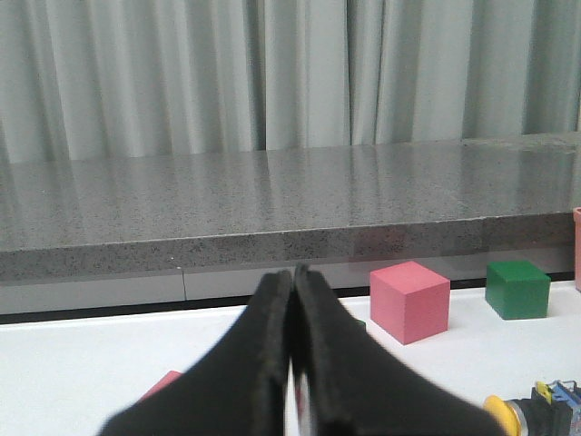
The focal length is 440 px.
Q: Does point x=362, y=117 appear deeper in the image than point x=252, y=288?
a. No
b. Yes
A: b. Yes
